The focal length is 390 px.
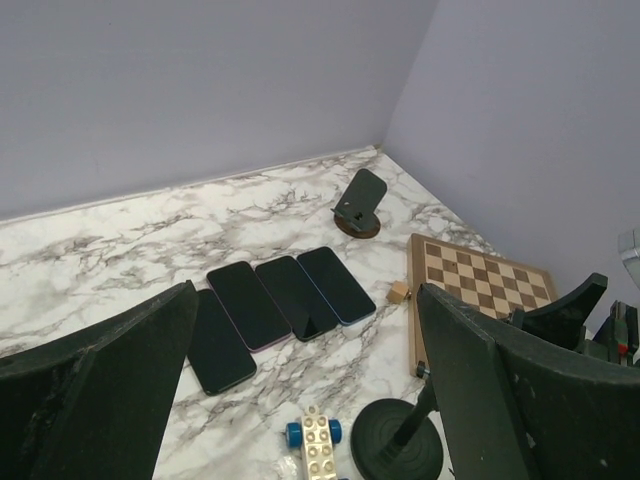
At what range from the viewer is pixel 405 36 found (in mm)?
812

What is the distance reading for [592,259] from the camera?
714 millimetres

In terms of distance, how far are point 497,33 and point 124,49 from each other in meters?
0.65

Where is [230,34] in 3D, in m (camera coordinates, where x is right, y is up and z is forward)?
(-0.140, 0.318, 0.588)

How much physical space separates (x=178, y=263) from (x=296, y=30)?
0.43 metres

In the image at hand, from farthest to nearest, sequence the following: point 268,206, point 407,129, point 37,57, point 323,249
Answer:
1. point 407,129
2. point 268,206
3. point 323,249
4. point 37,57

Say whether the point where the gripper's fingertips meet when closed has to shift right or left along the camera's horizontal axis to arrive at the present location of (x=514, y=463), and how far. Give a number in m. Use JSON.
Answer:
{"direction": "right", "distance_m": 0.044}

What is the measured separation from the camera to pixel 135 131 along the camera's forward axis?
606 millimetres

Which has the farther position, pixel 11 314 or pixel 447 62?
pixel 447 62

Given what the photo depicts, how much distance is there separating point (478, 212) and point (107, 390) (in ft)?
2.89

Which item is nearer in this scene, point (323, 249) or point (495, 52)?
point (323, 249)

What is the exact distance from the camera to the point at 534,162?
29.44 inches

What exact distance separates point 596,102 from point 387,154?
0.48 m

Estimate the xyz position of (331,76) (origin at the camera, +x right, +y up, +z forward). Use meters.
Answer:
(0.017, 0.331, 0.767)

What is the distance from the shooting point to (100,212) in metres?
0.63

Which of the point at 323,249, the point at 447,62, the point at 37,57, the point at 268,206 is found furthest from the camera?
the point at 447,62

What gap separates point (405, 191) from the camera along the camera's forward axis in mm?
888

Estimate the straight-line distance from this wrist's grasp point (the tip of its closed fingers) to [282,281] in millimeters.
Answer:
462

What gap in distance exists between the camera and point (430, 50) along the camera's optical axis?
849mm

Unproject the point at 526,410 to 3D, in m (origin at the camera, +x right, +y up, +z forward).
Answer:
(0.038, -0.031, 0.072)

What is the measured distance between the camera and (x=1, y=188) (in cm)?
54.4

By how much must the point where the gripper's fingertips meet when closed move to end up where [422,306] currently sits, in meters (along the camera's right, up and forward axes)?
(0.044, -0.004, -0.003)

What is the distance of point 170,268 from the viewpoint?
22.95 inches

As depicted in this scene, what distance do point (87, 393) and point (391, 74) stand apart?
0.91m

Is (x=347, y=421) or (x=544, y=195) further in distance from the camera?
(x=544, y=195)

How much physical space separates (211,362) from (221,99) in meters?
0.43

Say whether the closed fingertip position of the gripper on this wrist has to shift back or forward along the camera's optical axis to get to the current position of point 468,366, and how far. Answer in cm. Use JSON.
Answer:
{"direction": "back", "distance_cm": 4.9}
